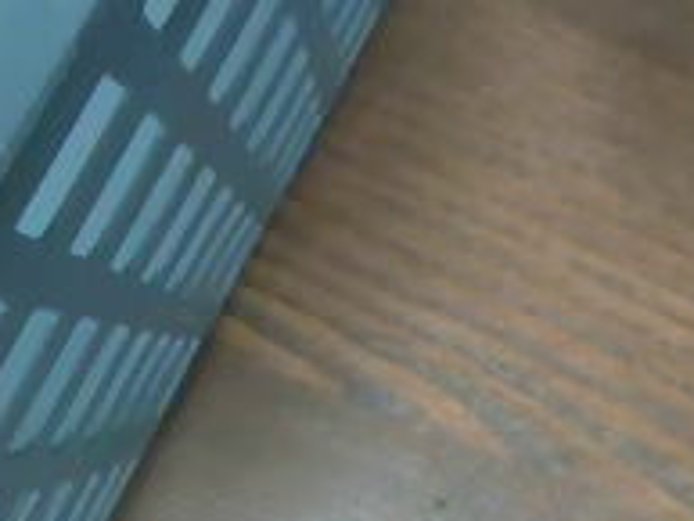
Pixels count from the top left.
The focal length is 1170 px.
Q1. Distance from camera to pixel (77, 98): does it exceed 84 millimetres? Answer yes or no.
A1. Yes.

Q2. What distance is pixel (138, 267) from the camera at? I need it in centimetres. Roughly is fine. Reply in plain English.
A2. The camera sees pixel (138, 267) at a depth of 26 centimetres.

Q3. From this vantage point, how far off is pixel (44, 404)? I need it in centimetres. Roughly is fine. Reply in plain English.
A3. Pixel (44, 404) has a depth from the camera of 24 centimetres.

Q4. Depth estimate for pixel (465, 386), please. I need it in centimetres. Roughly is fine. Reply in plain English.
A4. Relative to the camera, pixel (465, 386) sits at a depth of 38 centimetres.

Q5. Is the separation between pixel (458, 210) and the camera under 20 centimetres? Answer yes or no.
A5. No.

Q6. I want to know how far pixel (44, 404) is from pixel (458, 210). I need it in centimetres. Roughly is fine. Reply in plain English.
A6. Pixel (44, 404) and pixel (458, 210) sit about 18 centimetres from each other.

